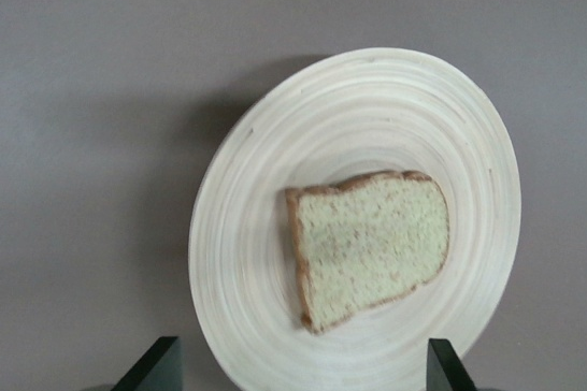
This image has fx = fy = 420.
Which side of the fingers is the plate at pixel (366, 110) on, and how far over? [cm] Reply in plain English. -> 3.8 centimetres right, more or less.
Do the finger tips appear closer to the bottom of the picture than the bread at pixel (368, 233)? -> Yes.
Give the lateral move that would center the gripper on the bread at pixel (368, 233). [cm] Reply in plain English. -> Estimate: 4.1 centimetres right.
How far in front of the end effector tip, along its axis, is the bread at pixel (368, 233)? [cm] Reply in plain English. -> Close to 17.8 centimetres.
